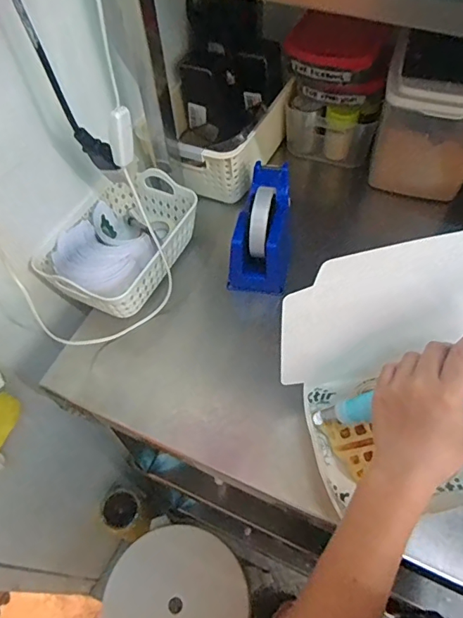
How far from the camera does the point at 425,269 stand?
39.4 cm

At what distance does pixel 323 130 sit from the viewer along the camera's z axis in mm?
672

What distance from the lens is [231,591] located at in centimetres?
79.9

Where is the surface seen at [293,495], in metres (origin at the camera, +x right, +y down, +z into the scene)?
(0.063, 0.191, 0.470)

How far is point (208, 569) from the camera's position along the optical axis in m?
0.810

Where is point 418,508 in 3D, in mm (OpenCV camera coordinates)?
(141, 151, 348)

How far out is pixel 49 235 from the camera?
56.5 cm

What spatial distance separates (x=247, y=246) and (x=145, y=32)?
24.6 cm

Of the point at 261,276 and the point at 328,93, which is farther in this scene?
the point at 328,93

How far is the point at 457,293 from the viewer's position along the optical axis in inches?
16.70

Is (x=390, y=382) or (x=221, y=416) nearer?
(x=390, y=382)

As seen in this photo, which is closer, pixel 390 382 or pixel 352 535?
pixel 352 535

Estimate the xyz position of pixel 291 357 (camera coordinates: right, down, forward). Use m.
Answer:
(0.057, 0.046, 0.438)

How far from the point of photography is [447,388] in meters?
0.358

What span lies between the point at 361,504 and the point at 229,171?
0.438 meters

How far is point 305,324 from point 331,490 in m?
0.170

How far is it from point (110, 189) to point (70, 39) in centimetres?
19.4

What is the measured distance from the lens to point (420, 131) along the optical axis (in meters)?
0.601

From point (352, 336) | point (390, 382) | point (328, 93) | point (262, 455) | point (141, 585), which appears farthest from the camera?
point (141, 585)

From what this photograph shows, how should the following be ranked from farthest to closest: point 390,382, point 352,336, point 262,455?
point 262,455 → point 352,336 → point 390,382

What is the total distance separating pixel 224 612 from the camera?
78.2 cm

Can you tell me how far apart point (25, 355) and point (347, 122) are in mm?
548

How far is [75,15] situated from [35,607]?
125.6cm
